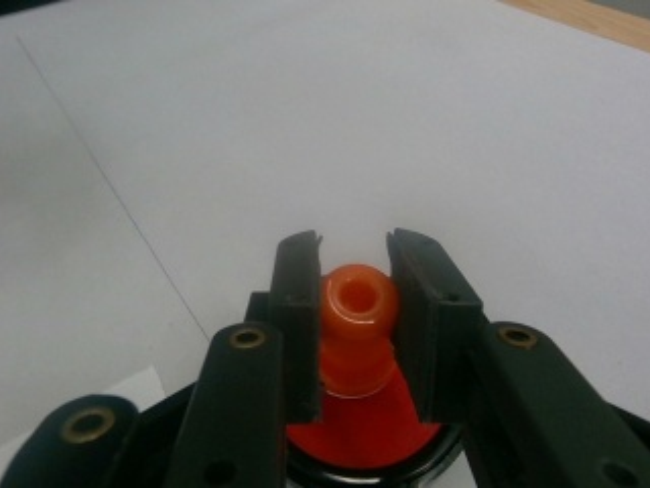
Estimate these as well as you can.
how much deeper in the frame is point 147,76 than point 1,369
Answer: Approximately 12.2 centimeters
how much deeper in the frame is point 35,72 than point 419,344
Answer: Approximately 19.1 centimeters
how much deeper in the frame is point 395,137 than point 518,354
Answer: Approximately 15.0 centimeters
